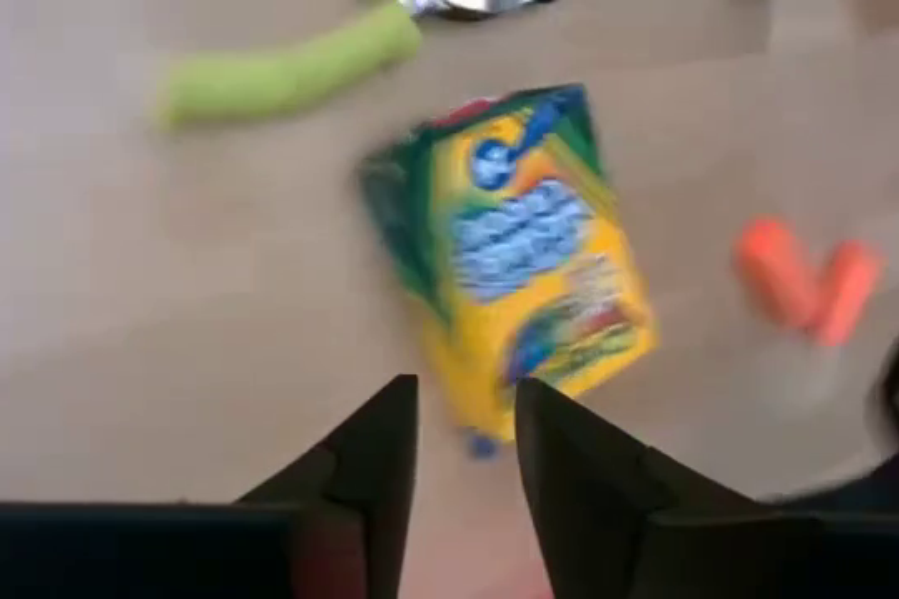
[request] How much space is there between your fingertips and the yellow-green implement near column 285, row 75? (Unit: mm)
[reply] 100
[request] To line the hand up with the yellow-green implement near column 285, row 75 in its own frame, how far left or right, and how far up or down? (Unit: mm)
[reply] 45 left and 64 up
